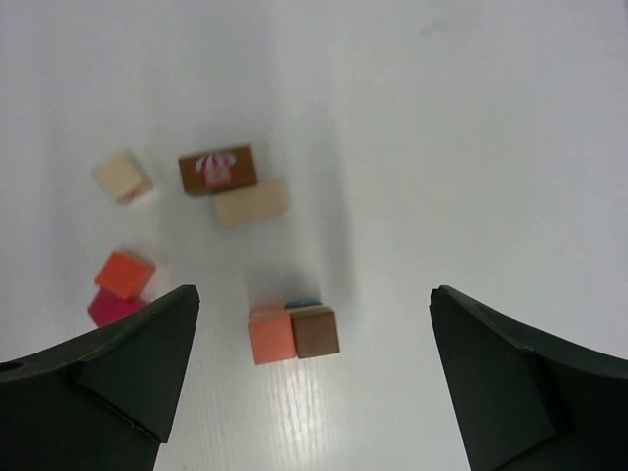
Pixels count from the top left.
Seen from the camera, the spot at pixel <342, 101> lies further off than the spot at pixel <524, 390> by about 0.281 m.
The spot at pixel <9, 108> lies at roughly 0.331 m from the camera.
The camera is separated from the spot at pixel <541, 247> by 0.374 m.
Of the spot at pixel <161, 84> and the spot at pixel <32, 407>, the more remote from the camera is the spot at pixel <161, 84>.
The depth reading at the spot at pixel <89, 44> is 0.342 m.
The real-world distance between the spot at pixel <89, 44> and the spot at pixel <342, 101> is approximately 0.228 m.
